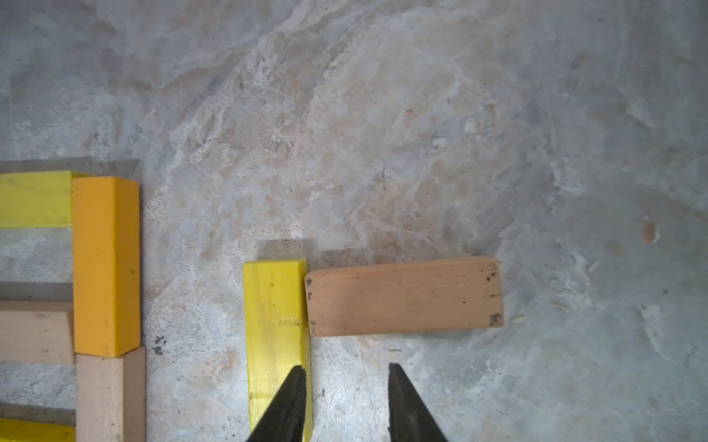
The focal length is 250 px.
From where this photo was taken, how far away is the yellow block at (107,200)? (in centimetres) Around 13.5 cm
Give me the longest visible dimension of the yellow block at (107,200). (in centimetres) Around 9.2 cm
